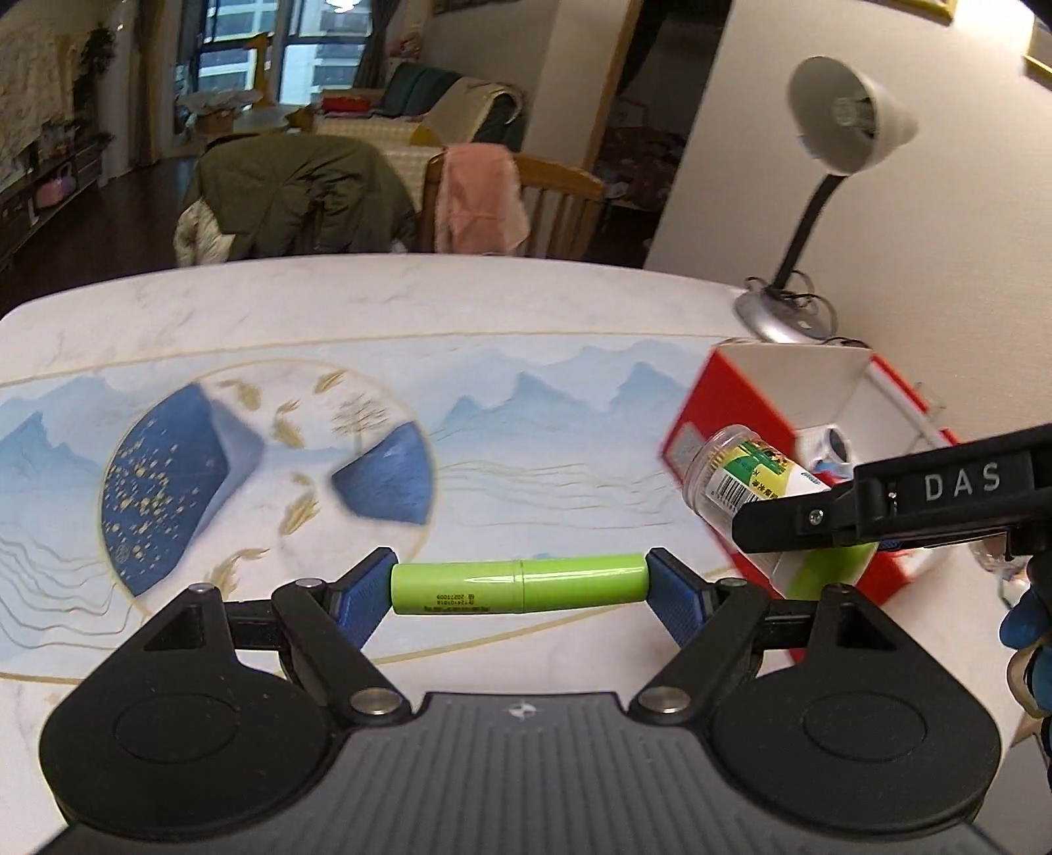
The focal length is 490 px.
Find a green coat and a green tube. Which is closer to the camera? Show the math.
Green coat: at (290, 194), depth ≈ 97.3 cm
Green tube: at (600, 580), depth ≈ 13.4 cm
Comparison: 13.4 < 97.3
Closer: green tube
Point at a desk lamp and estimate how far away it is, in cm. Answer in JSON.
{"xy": [849, 123], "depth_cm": 37.1}
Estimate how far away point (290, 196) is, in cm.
97.4
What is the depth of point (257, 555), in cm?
25.4
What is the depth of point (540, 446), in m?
0.372
